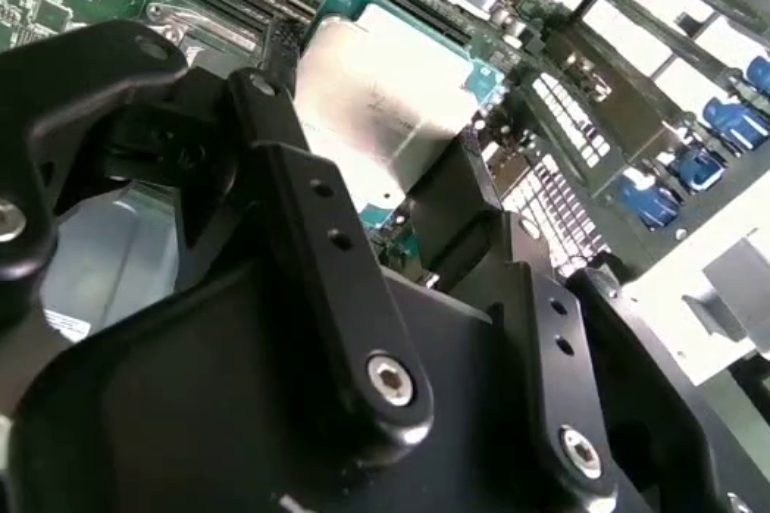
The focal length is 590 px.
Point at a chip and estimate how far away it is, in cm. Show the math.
Location: (390, 108)
Edge pixels: (301, 61), (440, 154)
Apparent size = sqrt((440 - 301)**2 + (154 - 61)**2) = 167 px
Real size ~ 4.3 cm
Depth = focal length * real size / apparent size = 590 * 4.3 / 167 = 15.2 cm
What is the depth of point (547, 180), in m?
0.304
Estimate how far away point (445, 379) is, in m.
0.083
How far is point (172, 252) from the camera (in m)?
0.357
